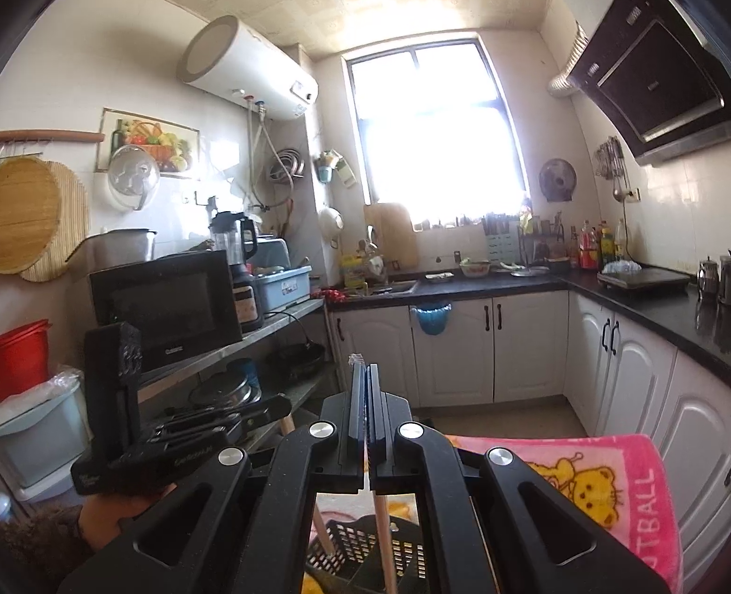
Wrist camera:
Operator: How far does the point at (468, 383) lie from the point of view of this shot?
Robot: 4.6 feet.
Operator: depth from camera for the point at (326, 358)
Robot: 5.0 feet.
Operator: How much farther from the viewer is the point at (435, 395) than the point at (144, 319)?
Robot: 3.1 feet.
Operator: Find the distance between the point at (476, 321) and the camera.
Robot: 4.3 feet.
Operator: how far away is the point at (558, 394) from the camera in this shot
Robot: 4.1 feet.
Operator: What's the depth to the point at (321, 509)?
Robot: 1.3 feet.
